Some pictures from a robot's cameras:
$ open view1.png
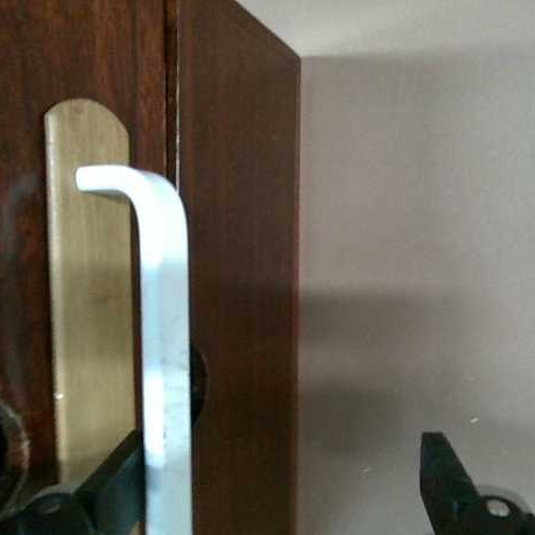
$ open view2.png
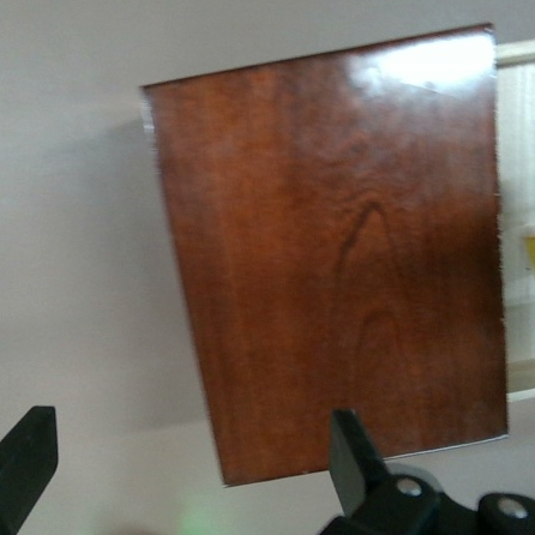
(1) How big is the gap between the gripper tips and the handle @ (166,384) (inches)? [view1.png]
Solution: 2
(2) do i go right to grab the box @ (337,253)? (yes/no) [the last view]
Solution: Yes
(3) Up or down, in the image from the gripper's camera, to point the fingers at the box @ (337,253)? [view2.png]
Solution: up
